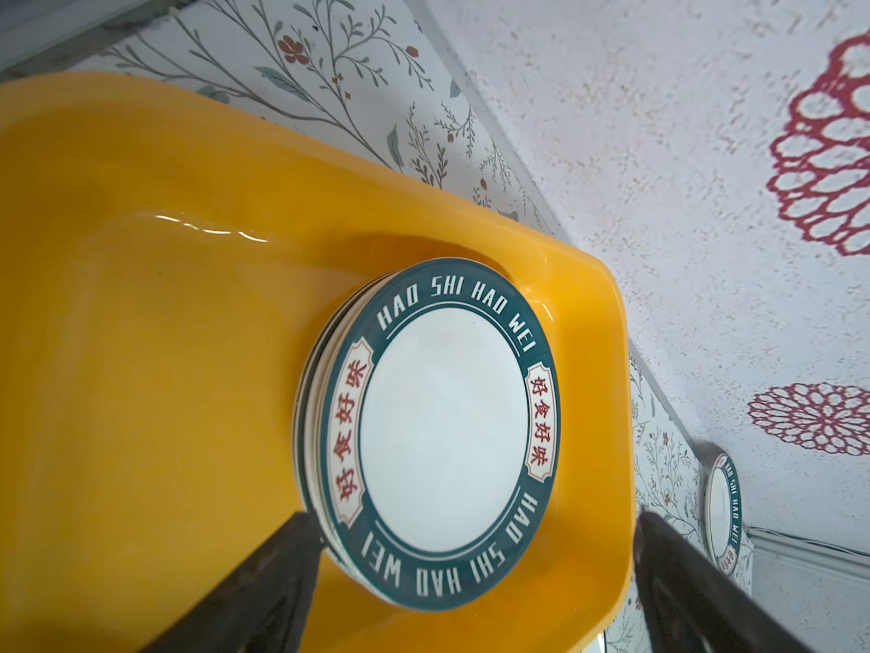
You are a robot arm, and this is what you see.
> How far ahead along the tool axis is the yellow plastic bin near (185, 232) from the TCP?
10.9 cm
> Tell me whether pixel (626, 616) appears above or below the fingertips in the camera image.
Below
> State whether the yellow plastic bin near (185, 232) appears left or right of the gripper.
Left
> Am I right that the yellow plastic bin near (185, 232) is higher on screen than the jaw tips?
Yes
